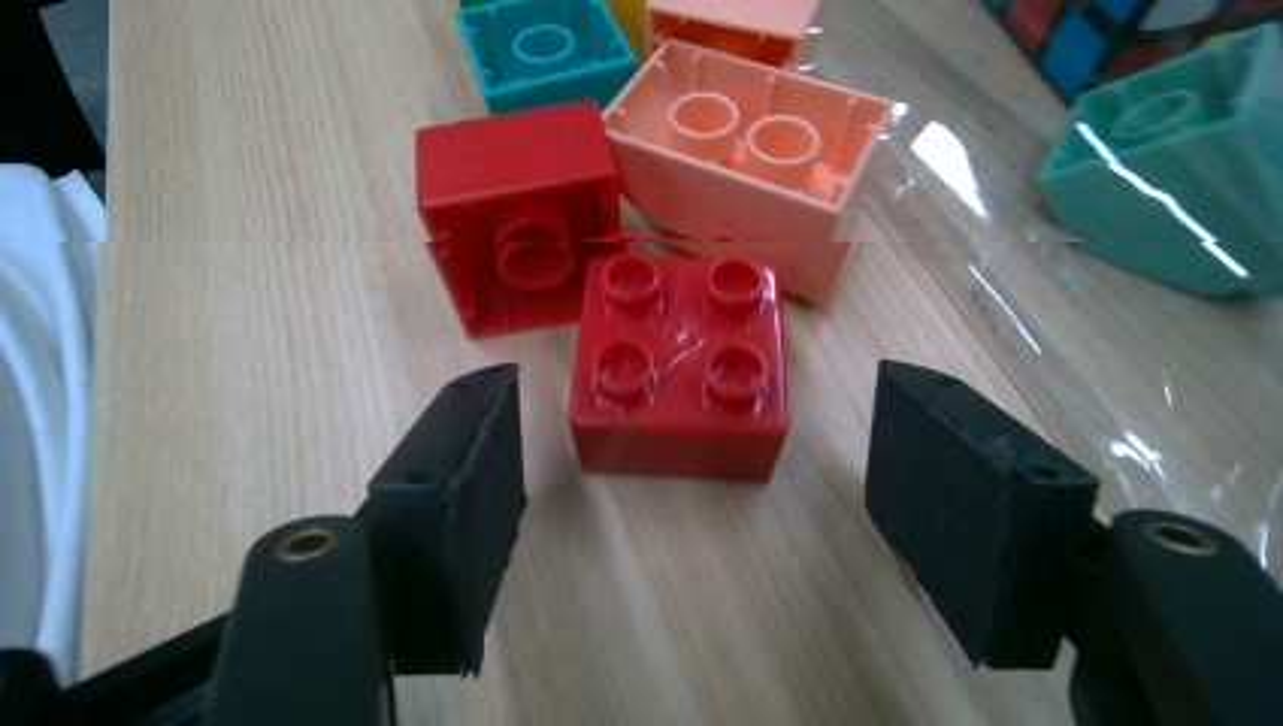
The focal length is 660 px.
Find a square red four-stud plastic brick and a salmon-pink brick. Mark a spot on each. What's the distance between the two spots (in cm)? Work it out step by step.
Square red four-stud plastic brick: at (682, 367), depth ≈ 9.7 cm
Salmon-pink brick: at (748, 134), depth ≈ 11.6 cm
Gap across the image ≈ 4.3 cm
Depth gap = 11.6 - 9.7 = 1.9 cm
Straight-line distance = √(gap across the image² + depth gap²) = √(4.3² + 1.9²) = 4.7 cm
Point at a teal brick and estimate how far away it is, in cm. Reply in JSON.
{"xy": [546, 49], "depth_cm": 13.8}
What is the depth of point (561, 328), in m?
0.124
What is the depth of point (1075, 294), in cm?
12.3
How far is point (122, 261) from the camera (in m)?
0.138
